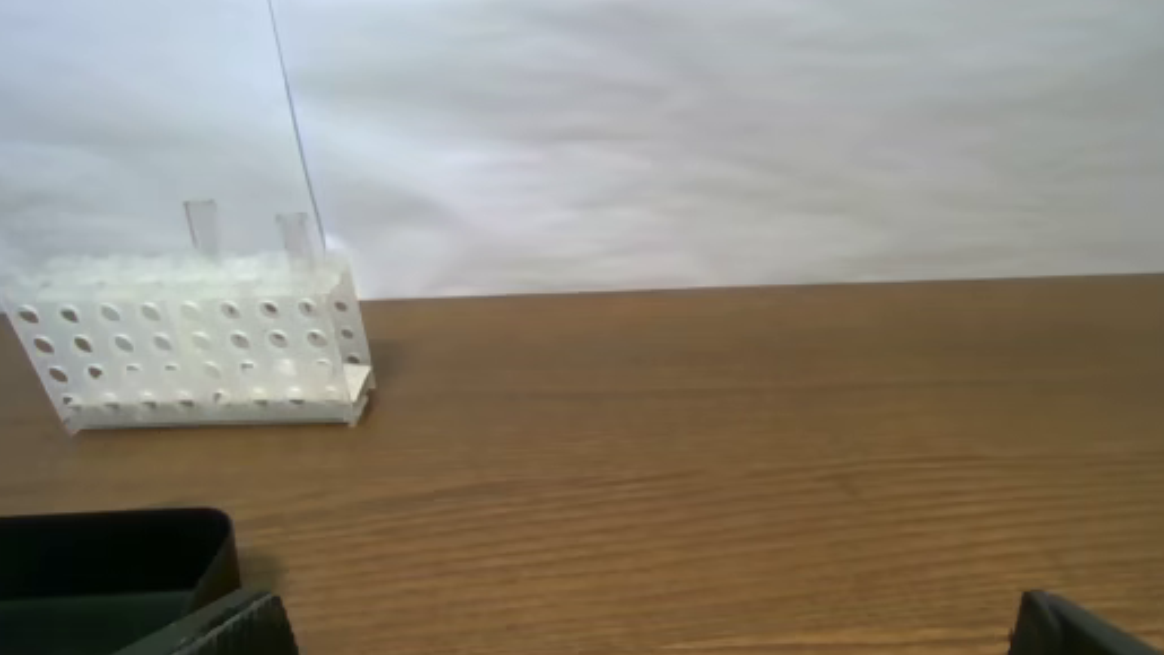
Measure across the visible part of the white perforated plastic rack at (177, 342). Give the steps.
Real size ≈ 18.4 cm
Edges: (15, 323), (358, 312)
Size in the image = √((358 − 15)² + (323 − 312)²) = 343 px
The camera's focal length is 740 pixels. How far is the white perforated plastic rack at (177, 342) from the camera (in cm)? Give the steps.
Distance from the camera = focal length × real size ÷ size in the image = 740 × 18.4 ÷ 343 = 39.7 cm
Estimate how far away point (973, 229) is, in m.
0.625
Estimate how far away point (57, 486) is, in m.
0.403
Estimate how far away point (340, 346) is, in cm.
43.3
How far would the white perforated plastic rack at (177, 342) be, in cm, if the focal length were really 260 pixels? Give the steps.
Distance from the camera = focal length × real size ÷ size in the image = 260 × 18.4 ÷ 343 = 13.9 cm
